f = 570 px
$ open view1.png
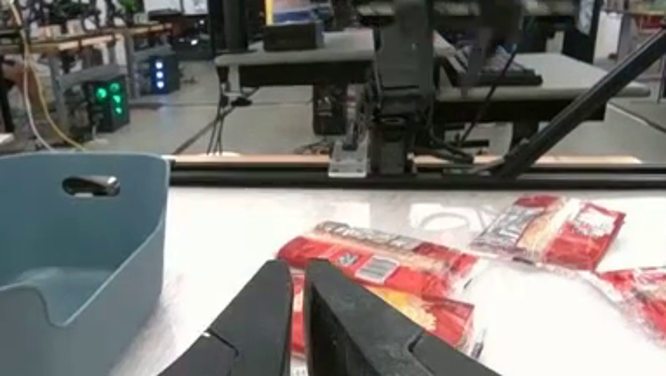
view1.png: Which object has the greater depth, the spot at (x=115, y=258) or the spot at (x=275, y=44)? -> I'd go with the spot at (x=275, y=44).
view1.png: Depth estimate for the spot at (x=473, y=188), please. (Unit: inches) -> 29.6 inches from the camera.
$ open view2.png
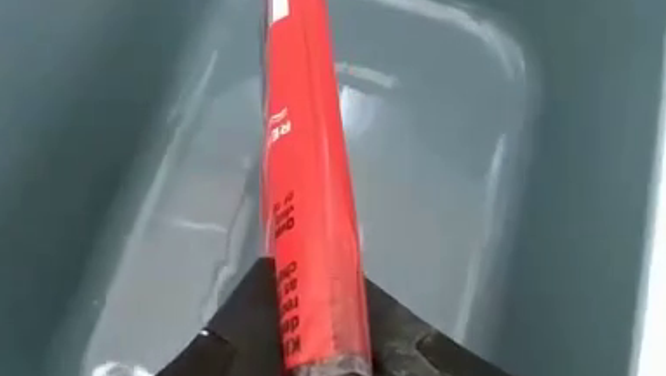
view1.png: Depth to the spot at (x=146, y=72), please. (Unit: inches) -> It's about 203.2 inches away.
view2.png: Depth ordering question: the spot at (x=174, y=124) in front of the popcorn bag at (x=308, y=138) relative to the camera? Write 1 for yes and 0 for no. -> 0
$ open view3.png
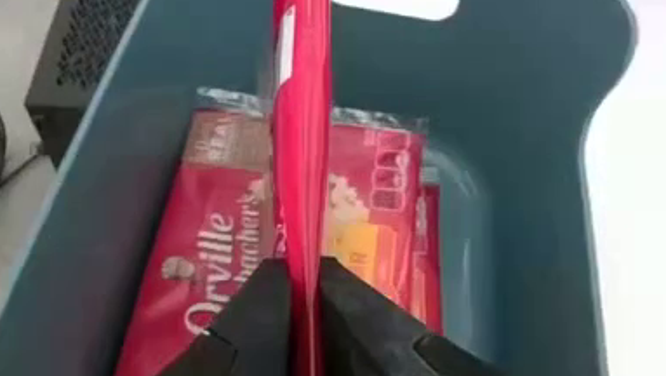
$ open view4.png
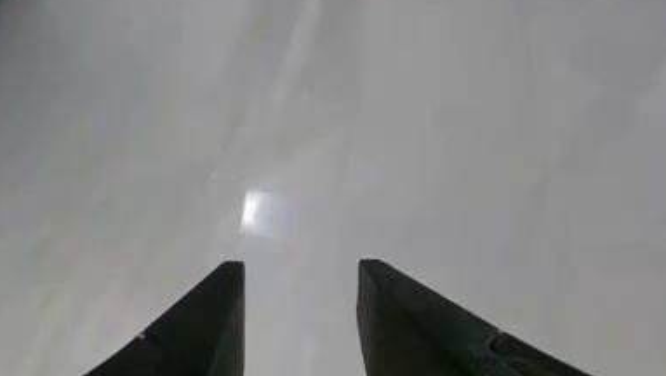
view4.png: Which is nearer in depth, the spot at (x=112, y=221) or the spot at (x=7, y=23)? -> Pretty sure it's the spot at (x=112, y=221).
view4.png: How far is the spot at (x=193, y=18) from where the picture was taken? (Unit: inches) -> Depth: 11.9 inches.
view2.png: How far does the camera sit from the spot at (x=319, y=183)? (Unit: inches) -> It's 3.4 inches away.
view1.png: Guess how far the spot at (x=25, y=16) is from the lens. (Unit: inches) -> Approximately 171.4 inches.
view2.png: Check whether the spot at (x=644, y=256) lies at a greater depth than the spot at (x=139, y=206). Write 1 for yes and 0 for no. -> 0
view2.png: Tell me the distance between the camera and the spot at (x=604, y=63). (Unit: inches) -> I'd estimate 8.8 inches.
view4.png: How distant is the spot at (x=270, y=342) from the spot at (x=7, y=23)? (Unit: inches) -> I'd say 9.1 inches.
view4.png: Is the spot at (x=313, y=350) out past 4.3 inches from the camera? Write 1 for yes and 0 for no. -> 1
